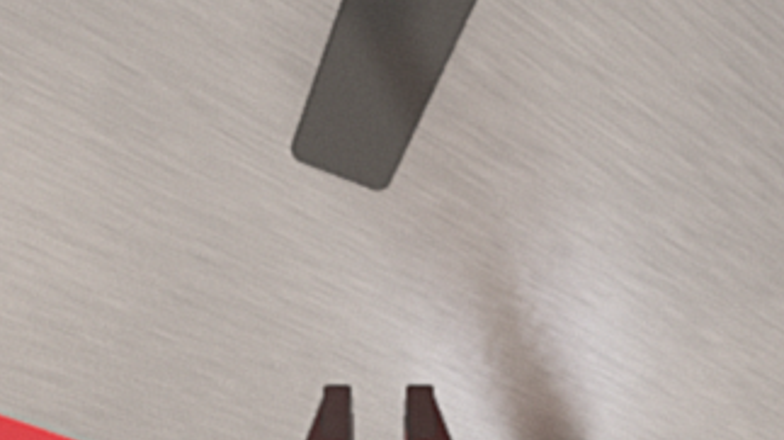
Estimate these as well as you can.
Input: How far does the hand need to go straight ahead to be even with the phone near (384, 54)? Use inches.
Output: 10.6 inches
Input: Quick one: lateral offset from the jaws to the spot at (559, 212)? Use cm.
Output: right by 13.3 centimeters
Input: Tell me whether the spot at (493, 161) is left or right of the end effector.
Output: right
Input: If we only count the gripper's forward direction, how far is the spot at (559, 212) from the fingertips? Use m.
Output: 0.246 meters
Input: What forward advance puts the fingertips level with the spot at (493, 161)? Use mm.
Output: 257 millimeters
